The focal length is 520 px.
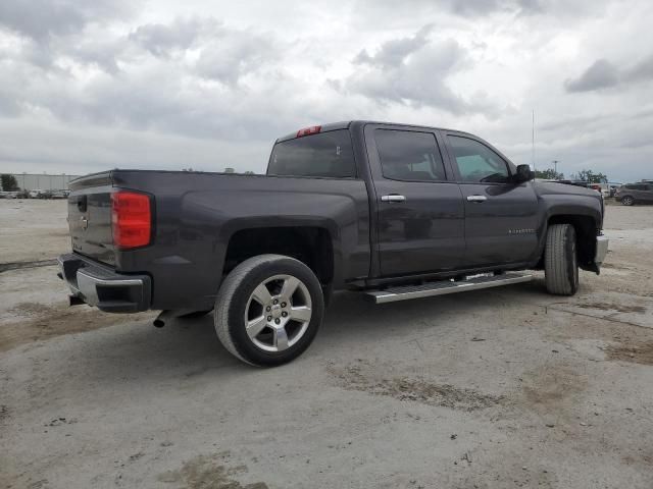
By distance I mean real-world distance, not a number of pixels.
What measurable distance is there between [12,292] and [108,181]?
397cm

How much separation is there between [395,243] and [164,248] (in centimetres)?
189

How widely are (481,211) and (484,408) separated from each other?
2.43 metres

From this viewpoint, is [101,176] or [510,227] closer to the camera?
[101,176]

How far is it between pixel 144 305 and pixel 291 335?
3.50 feet

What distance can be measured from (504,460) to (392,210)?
2.29 m

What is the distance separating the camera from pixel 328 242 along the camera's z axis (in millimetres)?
4035

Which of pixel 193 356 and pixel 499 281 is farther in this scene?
pixel 499 281

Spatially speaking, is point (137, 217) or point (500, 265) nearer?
point (137, 217)

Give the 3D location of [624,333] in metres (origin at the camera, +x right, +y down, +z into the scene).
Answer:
(2.46, 0.74, 4.32)

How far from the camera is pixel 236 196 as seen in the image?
11.5ft

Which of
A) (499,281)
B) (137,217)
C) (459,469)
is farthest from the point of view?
(499,281)

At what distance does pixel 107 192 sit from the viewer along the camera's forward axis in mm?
3311

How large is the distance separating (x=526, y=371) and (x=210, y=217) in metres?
2.35

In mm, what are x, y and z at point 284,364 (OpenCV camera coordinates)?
(-299, 848, 3695)

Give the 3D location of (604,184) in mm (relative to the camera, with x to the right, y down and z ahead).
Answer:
(22425, -4814, 42156)

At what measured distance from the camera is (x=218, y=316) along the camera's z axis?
346cm

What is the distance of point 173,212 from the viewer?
3260 mm

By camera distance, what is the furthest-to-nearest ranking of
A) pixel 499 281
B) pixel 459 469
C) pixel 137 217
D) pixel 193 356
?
pixel 499 281 > pixel 193 356 > pixel 137 217 > pixel 459 469

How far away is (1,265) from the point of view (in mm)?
8109

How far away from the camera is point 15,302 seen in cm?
587

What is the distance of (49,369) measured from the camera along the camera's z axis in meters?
3.80

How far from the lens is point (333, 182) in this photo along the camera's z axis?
400 cm
